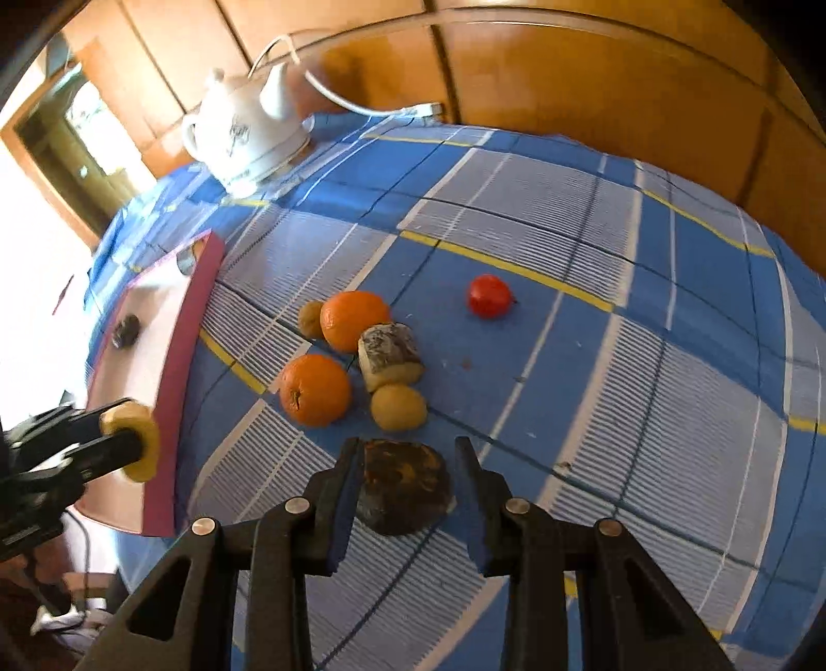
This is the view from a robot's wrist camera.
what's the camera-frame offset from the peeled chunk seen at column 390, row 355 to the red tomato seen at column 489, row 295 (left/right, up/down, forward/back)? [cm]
Right: 5.5 centimeters, up: 3.5 centimeters, forward: 1.7 centimeters.
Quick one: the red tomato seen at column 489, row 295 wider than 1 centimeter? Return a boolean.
True
